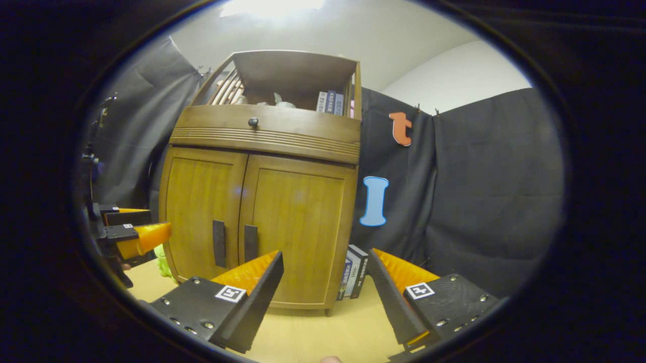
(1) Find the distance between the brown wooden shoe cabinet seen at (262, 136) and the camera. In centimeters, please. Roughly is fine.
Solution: 32
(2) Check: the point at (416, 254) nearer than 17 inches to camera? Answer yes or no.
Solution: No
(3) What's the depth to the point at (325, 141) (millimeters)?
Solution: 343
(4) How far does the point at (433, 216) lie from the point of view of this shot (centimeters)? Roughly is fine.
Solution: 65
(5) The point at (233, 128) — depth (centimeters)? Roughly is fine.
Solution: 31
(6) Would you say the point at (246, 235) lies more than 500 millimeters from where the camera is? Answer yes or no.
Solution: No
